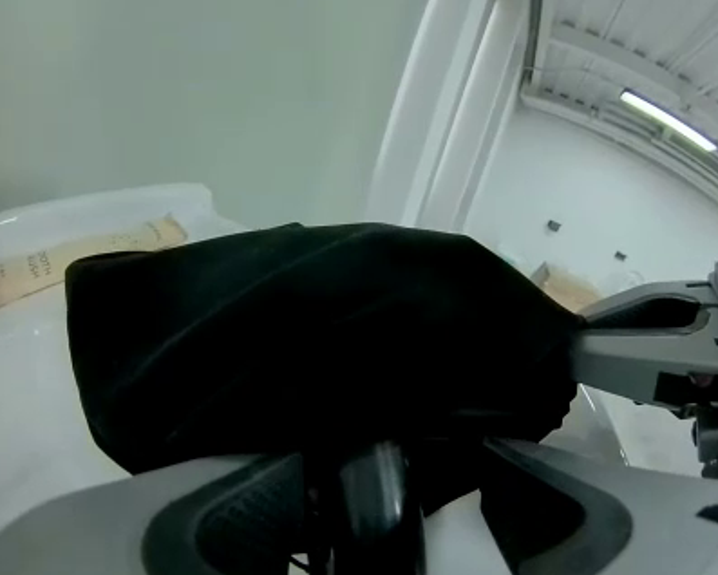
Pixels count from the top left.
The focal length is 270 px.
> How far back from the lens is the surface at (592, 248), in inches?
about 122.8 inches
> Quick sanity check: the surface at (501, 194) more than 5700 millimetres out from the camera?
no
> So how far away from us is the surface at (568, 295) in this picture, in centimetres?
about 170.1 centimetres
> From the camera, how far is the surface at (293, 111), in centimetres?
about 56.8 centimetres
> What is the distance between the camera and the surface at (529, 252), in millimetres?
about 3559 millimetres
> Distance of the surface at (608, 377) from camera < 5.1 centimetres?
no
